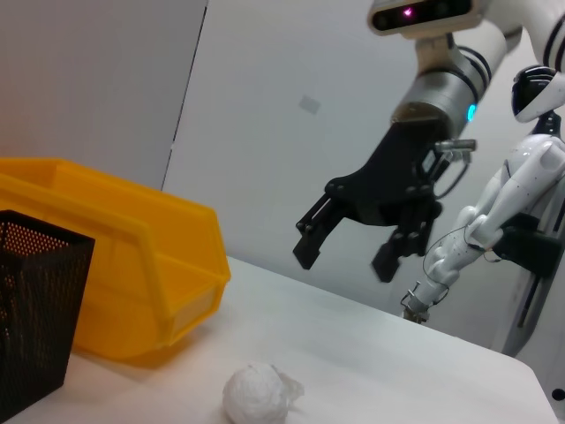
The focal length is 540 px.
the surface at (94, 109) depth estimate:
65.4 centimeters
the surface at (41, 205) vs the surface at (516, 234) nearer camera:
the surface at (41, 205)
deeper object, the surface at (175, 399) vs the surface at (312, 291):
the surface at (312, 291)
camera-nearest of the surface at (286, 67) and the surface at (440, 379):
the surface at (440, 379)
